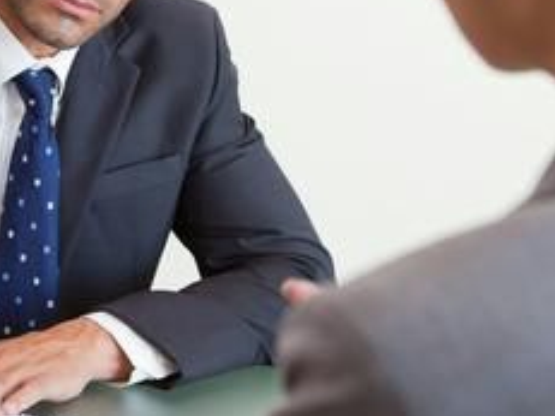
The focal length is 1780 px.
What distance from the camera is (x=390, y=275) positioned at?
2.91 ft

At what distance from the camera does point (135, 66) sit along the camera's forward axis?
2.34m

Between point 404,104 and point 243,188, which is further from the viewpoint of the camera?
point 404,104

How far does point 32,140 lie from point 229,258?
0.98ft

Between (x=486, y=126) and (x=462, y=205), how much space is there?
0.57ft

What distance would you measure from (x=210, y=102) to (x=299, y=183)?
1303mm

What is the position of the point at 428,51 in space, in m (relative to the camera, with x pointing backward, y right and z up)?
(-3.64, 0.31, 0.32)

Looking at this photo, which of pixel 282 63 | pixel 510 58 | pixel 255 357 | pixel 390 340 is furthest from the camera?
pixel 282 63

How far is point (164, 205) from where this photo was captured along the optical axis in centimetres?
232

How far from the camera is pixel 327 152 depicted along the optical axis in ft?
12.0

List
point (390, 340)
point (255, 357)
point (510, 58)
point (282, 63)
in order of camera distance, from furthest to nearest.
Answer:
point (282, 63)
point (255, 357)
point (510, 58)
point (390, 340)

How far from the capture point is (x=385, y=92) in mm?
3643

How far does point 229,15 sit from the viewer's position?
11.6 feet

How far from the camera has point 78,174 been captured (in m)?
2.26

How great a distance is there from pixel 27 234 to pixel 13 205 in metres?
0.04

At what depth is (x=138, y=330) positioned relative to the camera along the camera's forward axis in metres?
1.95

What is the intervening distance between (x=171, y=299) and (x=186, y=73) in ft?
1.41

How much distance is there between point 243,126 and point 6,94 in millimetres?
340

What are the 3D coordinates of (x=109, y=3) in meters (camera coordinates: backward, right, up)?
(-2.21, -0.21, 0.25)

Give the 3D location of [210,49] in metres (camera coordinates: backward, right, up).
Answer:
(-2.39, -0.09, 0.21)

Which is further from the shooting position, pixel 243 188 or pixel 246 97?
pixel 246 97

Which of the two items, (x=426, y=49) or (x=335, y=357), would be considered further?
(x=426, y=49)

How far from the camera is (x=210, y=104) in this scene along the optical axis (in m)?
2.36
